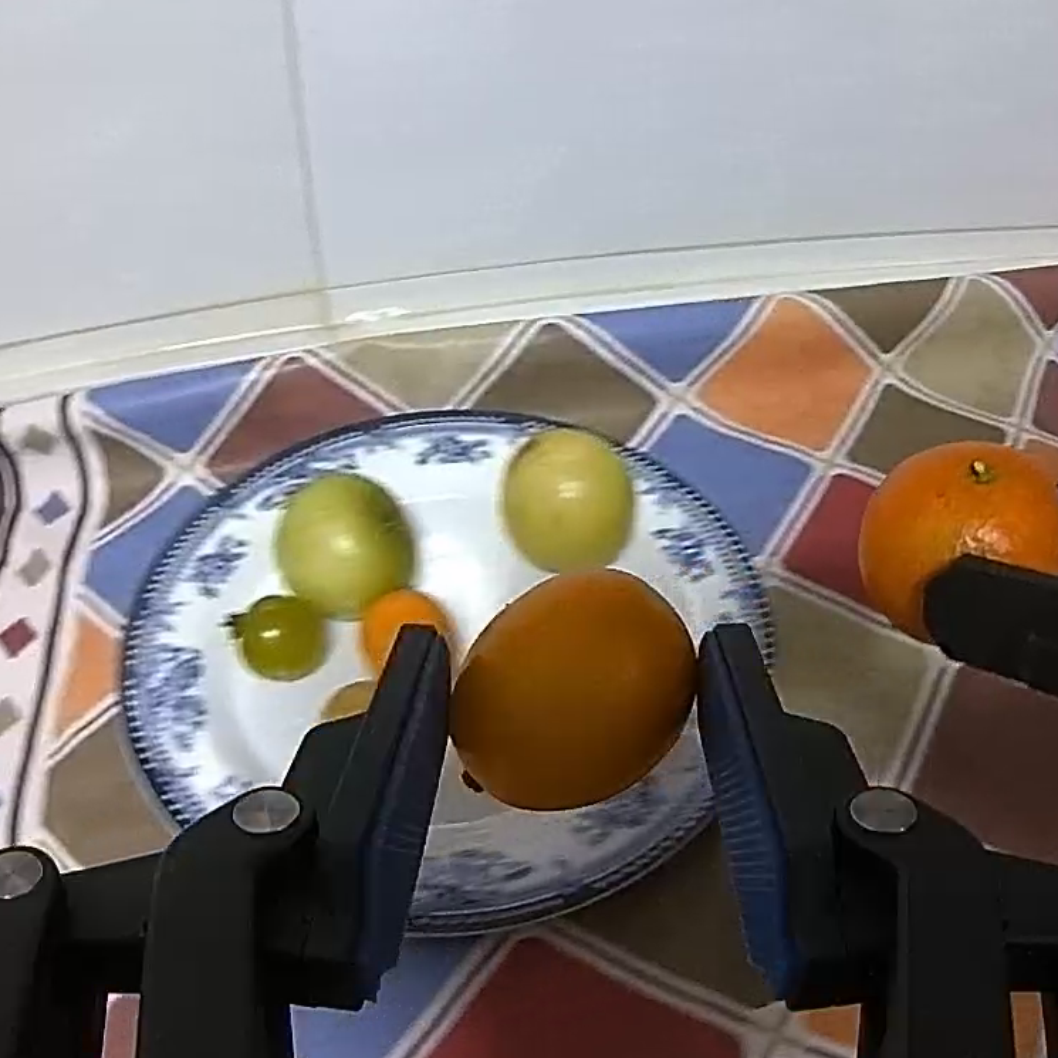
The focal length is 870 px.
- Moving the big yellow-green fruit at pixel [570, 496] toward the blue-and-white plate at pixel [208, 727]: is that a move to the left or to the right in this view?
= left
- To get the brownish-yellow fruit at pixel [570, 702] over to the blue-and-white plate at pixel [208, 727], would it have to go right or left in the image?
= left
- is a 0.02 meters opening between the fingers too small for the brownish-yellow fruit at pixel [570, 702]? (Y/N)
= Y
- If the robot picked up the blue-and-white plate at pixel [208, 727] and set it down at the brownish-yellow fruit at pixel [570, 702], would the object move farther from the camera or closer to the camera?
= closer
